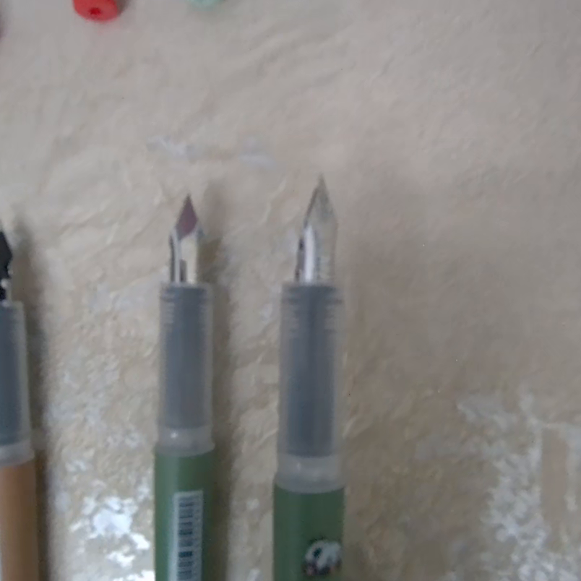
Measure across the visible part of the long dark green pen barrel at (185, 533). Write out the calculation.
Actual size ≈ 1.0 cm
Edges: (154, 533), (207, 533)
Size in pixels = 207 - 154 = 53 px
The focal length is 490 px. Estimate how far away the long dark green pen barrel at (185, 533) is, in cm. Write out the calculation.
Depth = focal length · actual size / size in pixels = 490 · 1.0 / 53 = 9.2 cm
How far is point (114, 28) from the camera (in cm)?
9.9
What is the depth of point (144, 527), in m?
0.107
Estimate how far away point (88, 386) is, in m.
0.106
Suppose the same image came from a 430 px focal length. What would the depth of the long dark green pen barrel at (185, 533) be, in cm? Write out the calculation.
Depth = focal length · actual size / size in pixels = 430 · 1.0 / 53 = 8.1 cm
